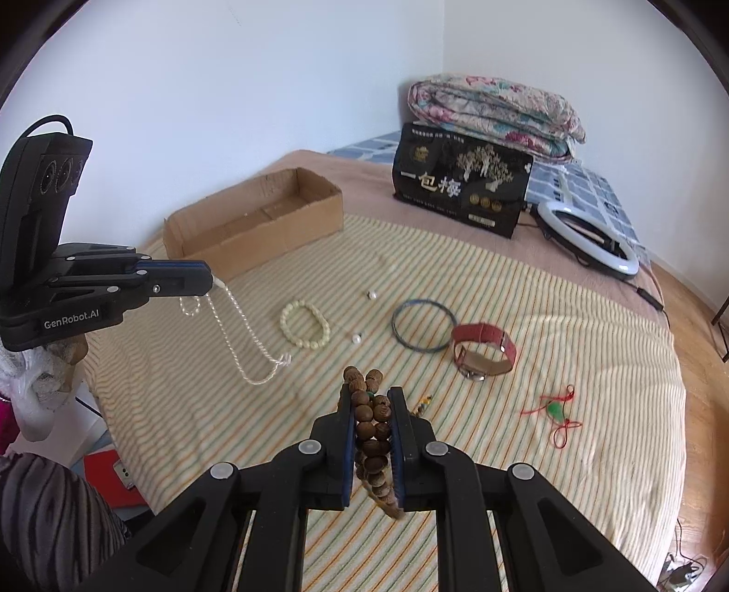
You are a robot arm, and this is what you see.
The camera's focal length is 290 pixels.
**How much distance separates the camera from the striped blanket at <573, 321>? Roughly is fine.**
Maybe 29 cm.

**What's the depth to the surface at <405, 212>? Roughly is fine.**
Depth: 48 cm.

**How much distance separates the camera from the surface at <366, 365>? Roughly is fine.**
Somewhere near 26 cm.

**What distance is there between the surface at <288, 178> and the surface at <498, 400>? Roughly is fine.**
My estimate is 49 cm.

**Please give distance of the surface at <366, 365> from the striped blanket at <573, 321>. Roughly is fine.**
I get 27 cm.

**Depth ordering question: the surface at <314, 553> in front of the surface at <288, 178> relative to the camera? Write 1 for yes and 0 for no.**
1

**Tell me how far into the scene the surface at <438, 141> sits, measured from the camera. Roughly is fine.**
The depth is 43 cm.

